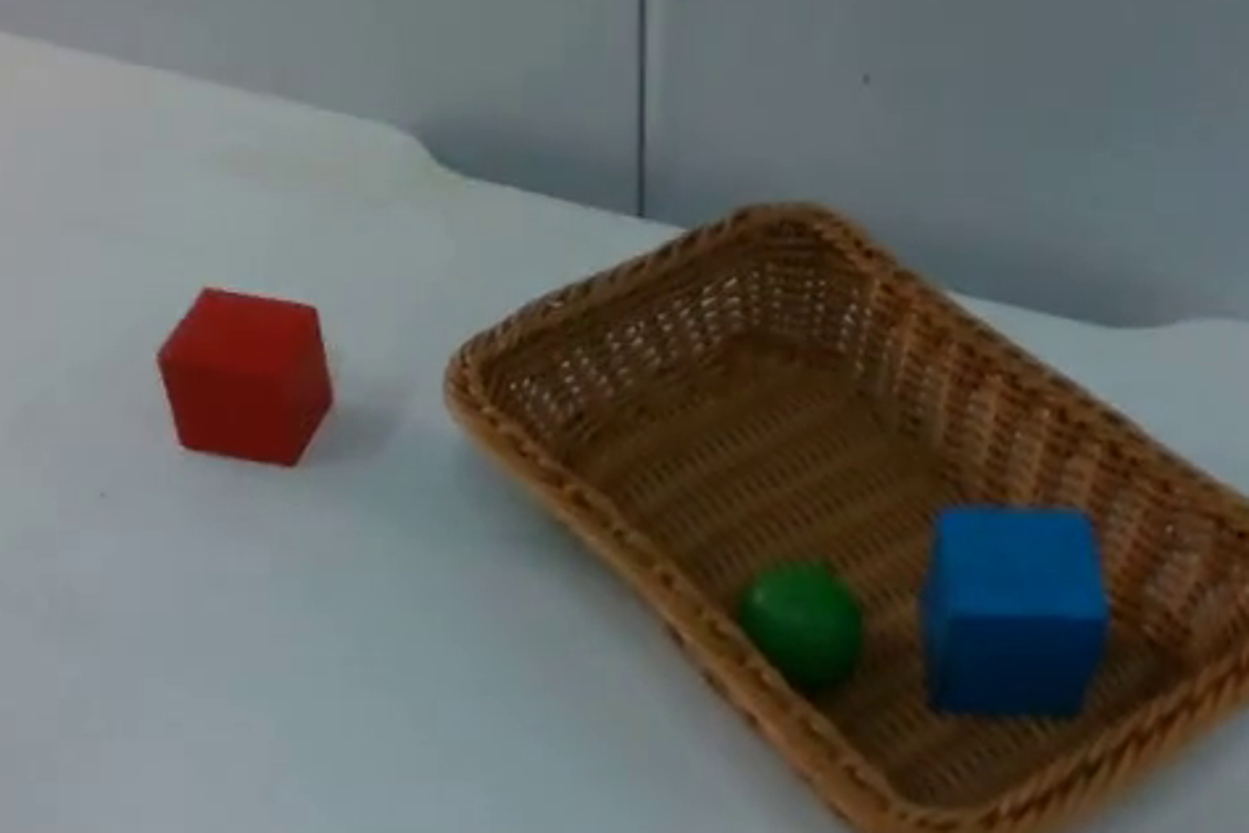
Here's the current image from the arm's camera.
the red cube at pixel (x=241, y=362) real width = 7.0 cm
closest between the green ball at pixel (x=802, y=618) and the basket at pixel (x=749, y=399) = the green ball
